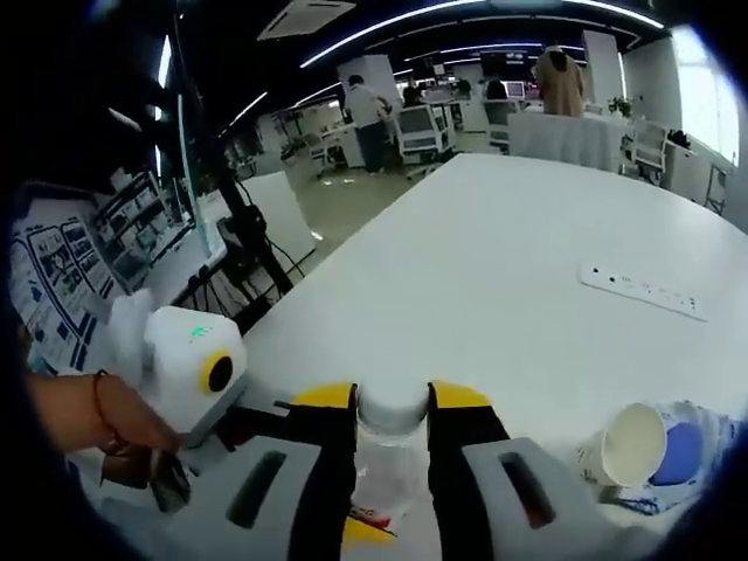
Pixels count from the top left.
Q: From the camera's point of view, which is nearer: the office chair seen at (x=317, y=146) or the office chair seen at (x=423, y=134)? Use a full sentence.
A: When the office chair seen at (x=317, y=146) and the office chair seen at (x=423, y=134) are compared by distance to the camera, the closer is the office chair seen at (x=423, y=134).
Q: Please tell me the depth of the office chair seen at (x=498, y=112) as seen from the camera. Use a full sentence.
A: From the lens, the office chair seen at (x=498, y=112) is about 1943 millimeters away.
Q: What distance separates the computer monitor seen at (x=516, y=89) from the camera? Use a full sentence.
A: From the lens, the computer monitor seen at (x=516, y=89) is about 2053 millimeters away.
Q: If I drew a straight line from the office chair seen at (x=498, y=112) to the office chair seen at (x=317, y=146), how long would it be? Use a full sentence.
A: The office chair seen at (x=498, y=112) and the office chair seen at (x=317, y=146) sit about 3513 millimeters from each other.
